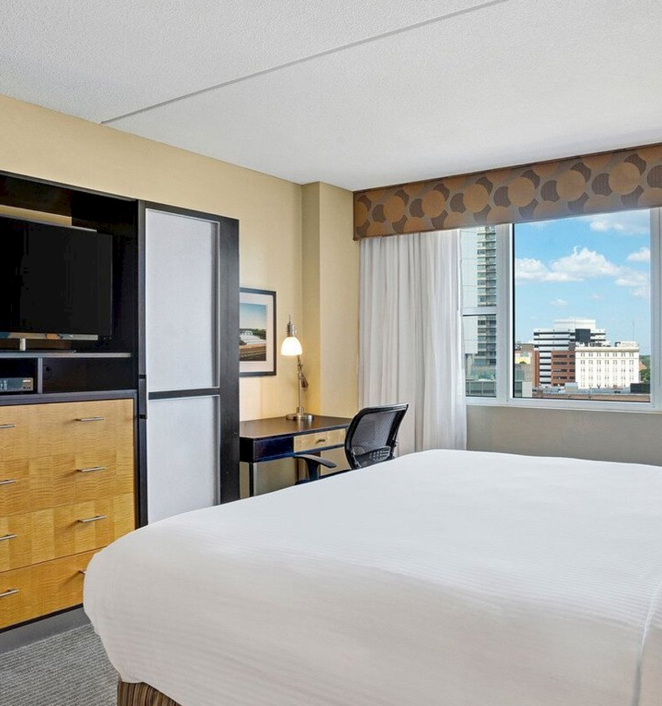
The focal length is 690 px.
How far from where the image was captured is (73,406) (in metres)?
3.12

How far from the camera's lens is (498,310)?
16.5ft

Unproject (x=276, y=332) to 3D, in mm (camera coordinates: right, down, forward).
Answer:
(-396, -149, 4978)

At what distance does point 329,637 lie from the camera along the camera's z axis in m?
1.44

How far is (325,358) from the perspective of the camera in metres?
5.18

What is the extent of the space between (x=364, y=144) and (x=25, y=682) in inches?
130

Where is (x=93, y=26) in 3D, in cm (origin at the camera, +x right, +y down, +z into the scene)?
(-91, -126, 266)

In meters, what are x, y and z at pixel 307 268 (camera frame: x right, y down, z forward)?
(-0.18, -0.64, 5.18)

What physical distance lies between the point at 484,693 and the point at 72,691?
191 cm

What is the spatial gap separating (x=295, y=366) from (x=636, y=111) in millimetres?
2753

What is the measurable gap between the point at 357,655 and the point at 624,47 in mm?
2644

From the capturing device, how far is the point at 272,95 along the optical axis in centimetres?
340

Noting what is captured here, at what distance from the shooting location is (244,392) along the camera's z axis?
472 centimetres

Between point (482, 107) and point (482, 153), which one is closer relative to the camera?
point (482, 107)

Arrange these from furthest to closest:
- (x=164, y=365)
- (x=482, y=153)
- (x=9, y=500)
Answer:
1. (x=482, y=153)
2. (x=164, y=365)
3. (x=9, y=500)

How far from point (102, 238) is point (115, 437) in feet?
3.28

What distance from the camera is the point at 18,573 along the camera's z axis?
9.57ft

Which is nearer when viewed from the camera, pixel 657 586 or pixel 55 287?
pixel 657 586

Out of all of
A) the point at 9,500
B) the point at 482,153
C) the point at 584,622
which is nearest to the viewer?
the point at 584,622

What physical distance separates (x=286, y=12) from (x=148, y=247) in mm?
1358

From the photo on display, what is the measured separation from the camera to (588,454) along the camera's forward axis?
4552 mm

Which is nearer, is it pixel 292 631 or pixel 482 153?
pixel 292 631

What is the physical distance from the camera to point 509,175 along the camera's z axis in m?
4.76
